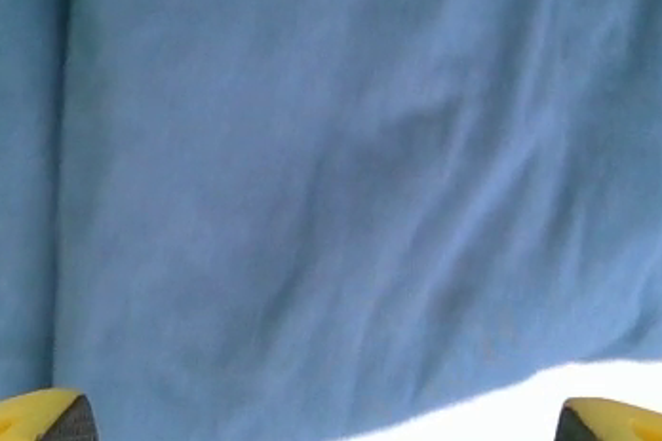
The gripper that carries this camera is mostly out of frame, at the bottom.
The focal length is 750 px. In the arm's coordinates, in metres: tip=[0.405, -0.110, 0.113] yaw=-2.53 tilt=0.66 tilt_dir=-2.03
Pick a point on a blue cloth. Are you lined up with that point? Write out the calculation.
Blue cloth: pixel (333, 19)
Spot straight below the gripper: (124, 278)
Gap right in the picture ≈ 0.048 m
Gap up in the picture ≈ 0.052 m
Picture right, in the arm's axes = (cos(yaw), sin(yaw)) = (cos(-2.53), sin(-2.53)) = (-0.819, -0.574)
Picture up, in the arm's axes = (-sin(yaw), cos(yaw)) = (0.574, -0.819)
Move = gap right × picture right + gap up × picture up = 0.048 × (-0.819, -0.574) + 0.052 × (0.574, -0.819) = (-0.009, -0.070) m
Goal = tip + move = (0.405, -0.110) + (-0.009, -0.070) = (0.396, -0.180) m
Distance to move = √((-0.009)² + (-0.070)²) = 0.071 m
Lined up (within 0.02 m)? 0.071 ≥ 0.02, so no
